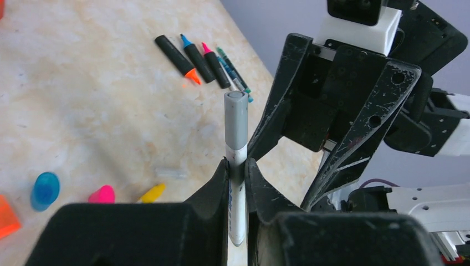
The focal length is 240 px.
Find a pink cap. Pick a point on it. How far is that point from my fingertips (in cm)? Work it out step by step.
Where the fingertips would meet: at (238, 164), depth ≈ 14.9 cm
Pink cap: at (103, 196), depth ≈ 21.7 cm
Ahead = object depth - fingertip depth = 21.7 - 14.9 = 6.8 cm
Right of the fingertips ≈ -12.4 cm
Down from the fingertips ≈ 3.9 cm
Straight-line distance = √(ahead² + right² + down²) = √(6.8² + (-12.4)² + 3.9²) = 14.7 cm
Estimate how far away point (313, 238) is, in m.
0.03
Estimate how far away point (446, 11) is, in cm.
48.1
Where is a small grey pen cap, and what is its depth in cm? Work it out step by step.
Pixel: (235, 98)
Edge pixels: (236, 91), (236, 149)
Size in the image = 149 - 91 = 58 px
True size ≈ 3.2 cm
Distance from the camera = focal length · true size / size in the image = 240 · 3.2 / 58 = 13.2 cm
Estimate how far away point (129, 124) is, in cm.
29.9
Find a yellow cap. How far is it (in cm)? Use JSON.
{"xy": [152, 195], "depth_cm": 27.0}
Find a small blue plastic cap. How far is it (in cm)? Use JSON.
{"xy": [44, 194], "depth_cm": 19.0}
